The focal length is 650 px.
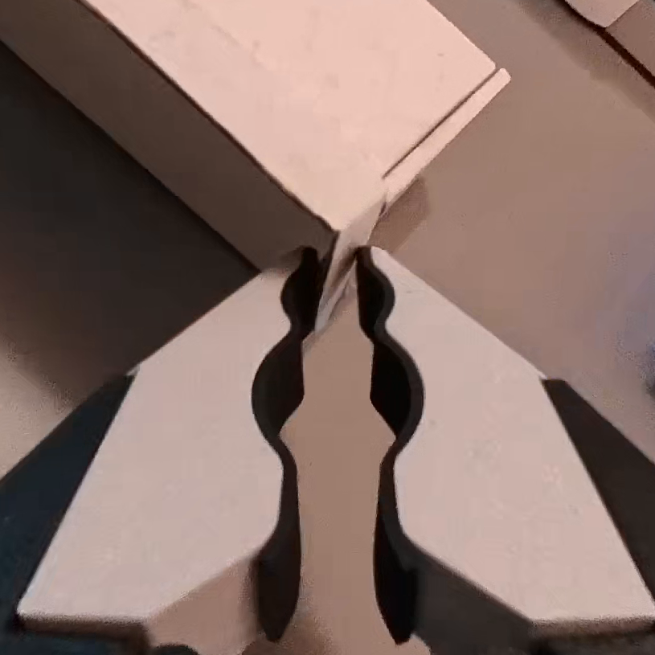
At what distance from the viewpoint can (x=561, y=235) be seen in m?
0.30

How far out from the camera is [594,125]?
0.38m

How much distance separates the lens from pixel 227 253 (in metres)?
0.20

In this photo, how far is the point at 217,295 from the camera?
0.19 m

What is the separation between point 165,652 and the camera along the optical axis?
0.06 m

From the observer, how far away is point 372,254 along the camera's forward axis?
125mm

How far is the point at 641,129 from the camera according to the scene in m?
0.41

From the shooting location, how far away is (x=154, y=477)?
7.9cm
